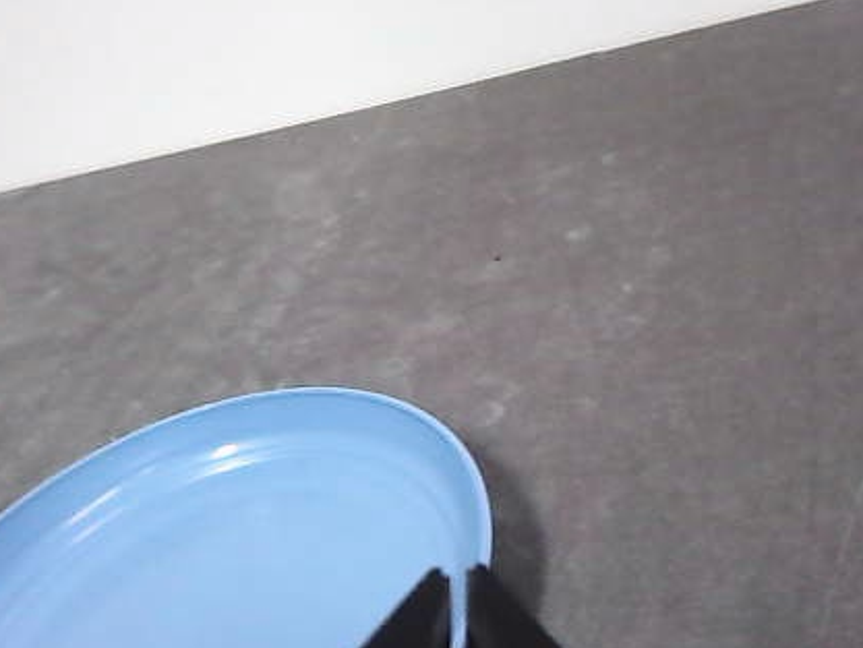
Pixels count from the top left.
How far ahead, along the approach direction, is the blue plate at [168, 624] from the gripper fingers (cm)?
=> 15 centimetres more.
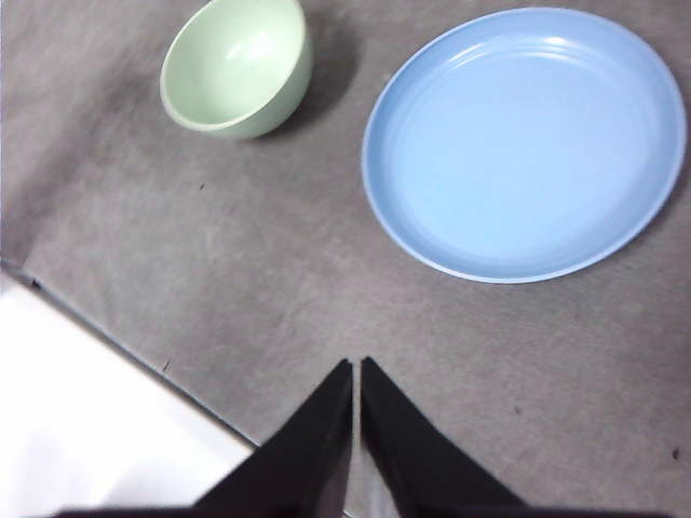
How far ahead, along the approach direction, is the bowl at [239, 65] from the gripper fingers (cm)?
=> 38 centimetres more.
